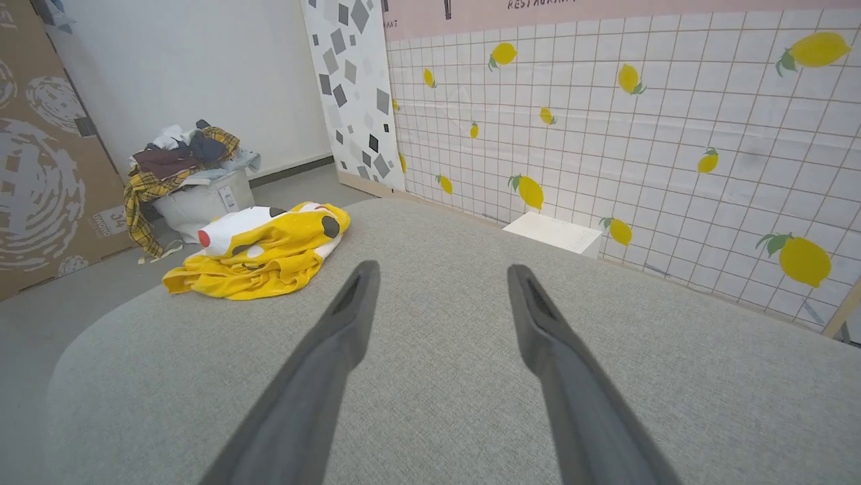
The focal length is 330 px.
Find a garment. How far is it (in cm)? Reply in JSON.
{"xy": [267, 244], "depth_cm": 38.9}
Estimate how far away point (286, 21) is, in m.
1.668
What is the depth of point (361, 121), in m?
1.412
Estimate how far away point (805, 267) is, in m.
0.604
